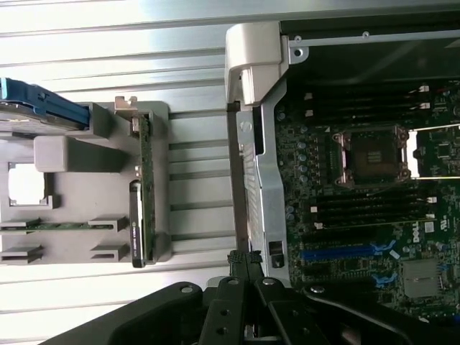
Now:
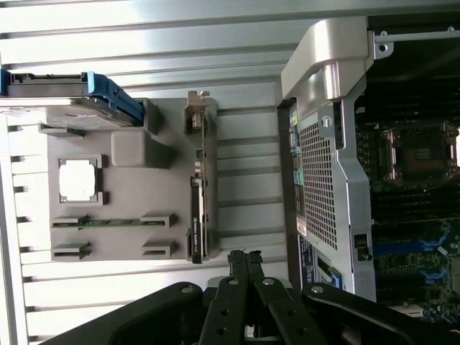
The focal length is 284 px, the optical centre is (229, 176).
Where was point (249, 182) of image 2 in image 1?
[201, 185]
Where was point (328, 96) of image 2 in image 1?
[246, 101]
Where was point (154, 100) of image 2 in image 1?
[102, 104]
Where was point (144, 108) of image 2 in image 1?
[90, 112]
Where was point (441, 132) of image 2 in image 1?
[393, 135]
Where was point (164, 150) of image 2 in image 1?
[114, 154]
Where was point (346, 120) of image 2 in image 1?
[266, 125]
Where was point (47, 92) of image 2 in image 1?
out of view
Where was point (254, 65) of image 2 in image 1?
[206, 68]
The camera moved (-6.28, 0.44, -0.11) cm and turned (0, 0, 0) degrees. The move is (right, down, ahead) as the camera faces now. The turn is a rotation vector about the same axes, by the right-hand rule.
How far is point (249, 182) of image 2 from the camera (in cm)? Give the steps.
In image 1: (201, 185)
Lens distortion: small
Without the rotation = (201, 185) rotated by (0, 0, 0) degrees = (201, 185)
Parallax in x = 201 − 249 = -48 px
Pixels from centre = 201 − 229 = -28 px
Depth = (focal length × move right − pixels from centre × move ahead) / parallax = (284 × (-6.28) − (-28) × (-0.11)) / (-48) = (-1783.52 − 3.08) / (-48) = -1786.6 / (-48) = 37.2 cm
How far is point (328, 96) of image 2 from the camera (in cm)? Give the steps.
In image 1: (246, 101)
Lens distortion: small
Without the rotation = (246, 101) rotated by (0, 0, 0) degrees = (246, 101)
Parallax in x = 246 − 328 = -82 px
Pixels from centre = 246 − 229 = 17 px
Depth = (focal length × move right − pixels from centre × move ahead) / parallax = (284 × (-6.28) − 17 × (-0.11)) / (-82) = (-1783.52 − (-1.87)) / (-82) = -1781.65 / (-82) = 21.7 cm
